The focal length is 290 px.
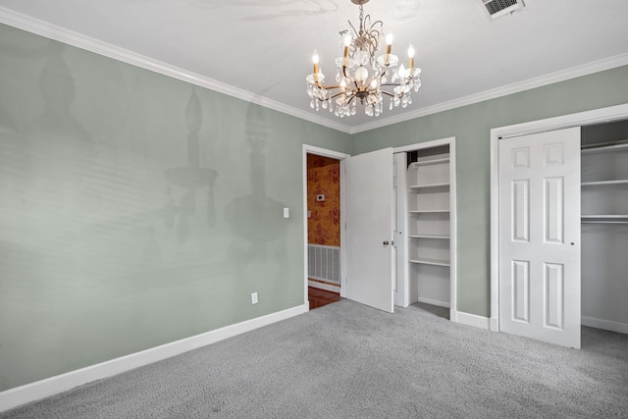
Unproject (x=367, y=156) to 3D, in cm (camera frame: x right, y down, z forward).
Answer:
(73, -72, 395)

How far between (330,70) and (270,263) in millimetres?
2129

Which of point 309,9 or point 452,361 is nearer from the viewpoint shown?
point 309,9

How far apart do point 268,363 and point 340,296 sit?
6.98 feet

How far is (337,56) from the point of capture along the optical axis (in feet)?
7.86

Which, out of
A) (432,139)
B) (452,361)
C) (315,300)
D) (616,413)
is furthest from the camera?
(315,300)

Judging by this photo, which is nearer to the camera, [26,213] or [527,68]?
[26,213]

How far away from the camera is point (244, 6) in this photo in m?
1.83

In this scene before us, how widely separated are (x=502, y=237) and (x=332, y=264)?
8.21 ft

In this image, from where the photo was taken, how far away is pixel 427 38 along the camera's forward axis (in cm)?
218

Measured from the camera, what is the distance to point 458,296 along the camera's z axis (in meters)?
3.38

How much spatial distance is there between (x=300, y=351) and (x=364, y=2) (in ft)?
8.94

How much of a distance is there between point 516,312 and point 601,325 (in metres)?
1.03

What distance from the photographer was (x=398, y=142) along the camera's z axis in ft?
13.0

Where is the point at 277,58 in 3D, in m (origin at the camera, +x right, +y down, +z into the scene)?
(-0.31, -1.28, 2.45)

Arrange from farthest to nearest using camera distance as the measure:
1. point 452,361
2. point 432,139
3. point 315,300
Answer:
1. point 315,300
2. point 432,139
3. point 452,361

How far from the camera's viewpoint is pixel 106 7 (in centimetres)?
185

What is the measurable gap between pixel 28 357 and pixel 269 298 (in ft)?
6.49

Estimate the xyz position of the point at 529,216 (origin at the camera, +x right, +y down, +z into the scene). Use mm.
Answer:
(2167, 69, 2910)

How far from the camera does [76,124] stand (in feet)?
7.04

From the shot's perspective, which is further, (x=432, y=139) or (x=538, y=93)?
(x=432, y=139)

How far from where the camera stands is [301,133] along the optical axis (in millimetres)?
3730

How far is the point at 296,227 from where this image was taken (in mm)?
3633
